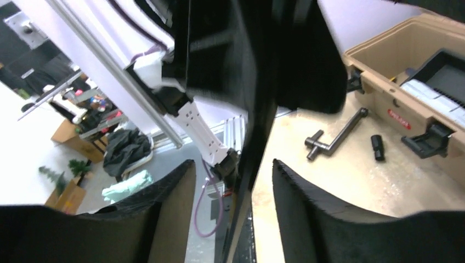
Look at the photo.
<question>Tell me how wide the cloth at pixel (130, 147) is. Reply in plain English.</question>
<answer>19.6 centimetres, roughly.</answer>
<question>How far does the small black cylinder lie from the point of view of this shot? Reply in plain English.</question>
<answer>About 62.6 centimetres.</answer>
